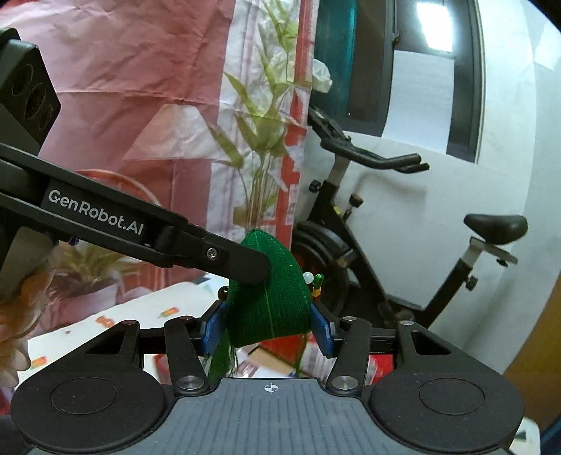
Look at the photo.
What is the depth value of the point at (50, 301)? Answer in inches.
14.7
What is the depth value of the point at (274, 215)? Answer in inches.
33.8
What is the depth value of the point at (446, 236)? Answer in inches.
37.0
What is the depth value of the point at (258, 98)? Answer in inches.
24.6
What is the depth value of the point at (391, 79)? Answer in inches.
40.6
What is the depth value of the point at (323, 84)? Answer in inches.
45.5
